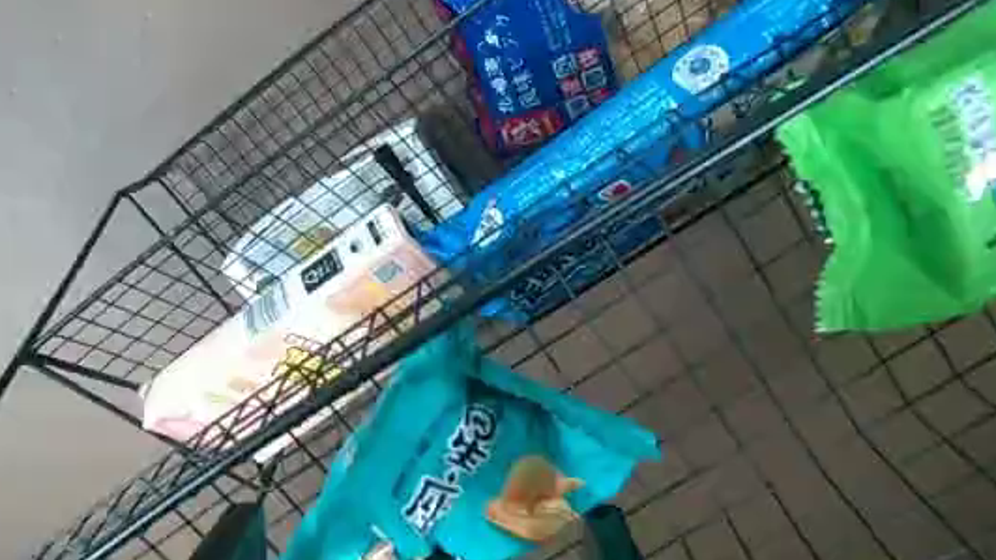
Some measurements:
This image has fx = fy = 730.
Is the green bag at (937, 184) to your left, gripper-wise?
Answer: No
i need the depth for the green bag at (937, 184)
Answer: About 123 mm
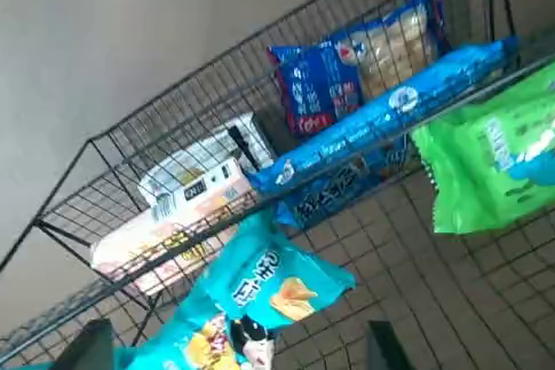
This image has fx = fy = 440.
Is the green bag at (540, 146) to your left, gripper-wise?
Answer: No
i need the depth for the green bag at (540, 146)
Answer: About 162 mm
